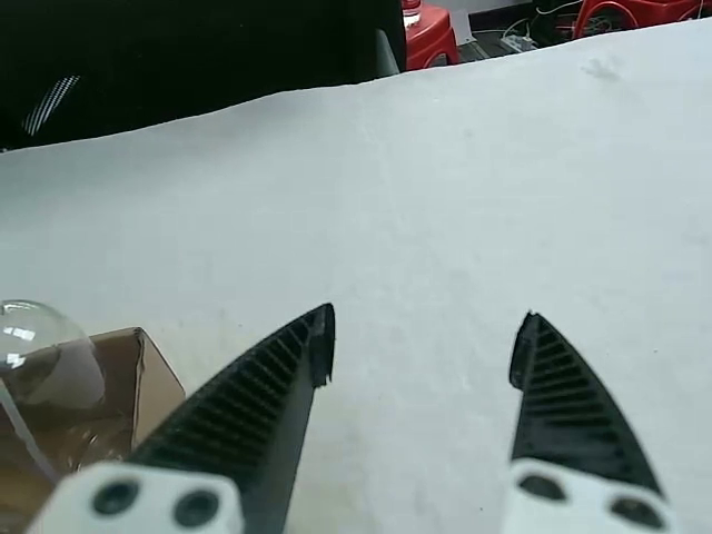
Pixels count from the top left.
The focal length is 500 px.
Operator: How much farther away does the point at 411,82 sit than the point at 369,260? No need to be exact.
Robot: 143 millimeters.
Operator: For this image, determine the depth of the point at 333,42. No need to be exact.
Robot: 506 millimeters.
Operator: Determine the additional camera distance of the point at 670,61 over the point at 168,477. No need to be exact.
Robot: 339 millimeters.
